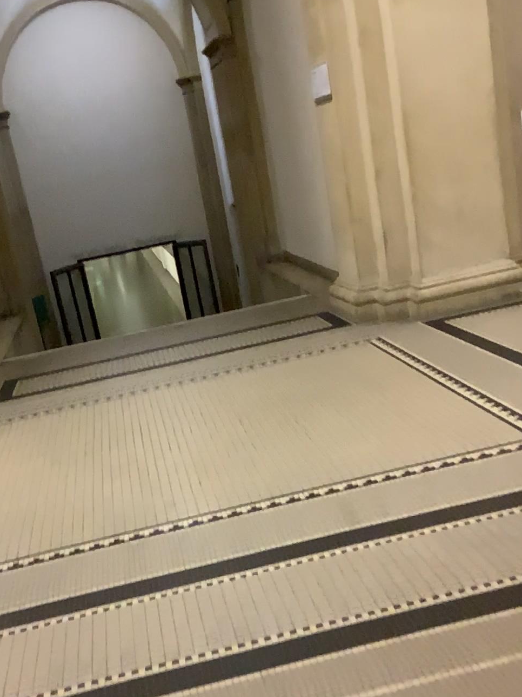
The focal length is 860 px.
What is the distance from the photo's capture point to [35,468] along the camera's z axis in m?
4.34

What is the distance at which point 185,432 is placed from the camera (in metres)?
4.51

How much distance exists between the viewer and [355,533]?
3066 mm

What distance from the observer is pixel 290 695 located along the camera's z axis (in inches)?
86.6

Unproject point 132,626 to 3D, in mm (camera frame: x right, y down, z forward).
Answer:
(-408, 888, 2673)

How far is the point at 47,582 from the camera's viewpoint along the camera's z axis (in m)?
3.09

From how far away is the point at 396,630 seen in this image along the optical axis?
7.88 feet

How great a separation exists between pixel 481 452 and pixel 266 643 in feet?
4.88

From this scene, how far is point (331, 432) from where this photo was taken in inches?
162

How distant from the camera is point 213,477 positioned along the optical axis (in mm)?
3831

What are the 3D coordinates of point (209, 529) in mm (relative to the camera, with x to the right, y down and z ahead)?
(-200, 708, 3311)

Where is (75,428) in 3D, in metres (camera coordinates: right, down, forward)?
(-1.07, 0.46, 4.92)

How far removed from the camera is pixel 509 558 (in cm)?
272
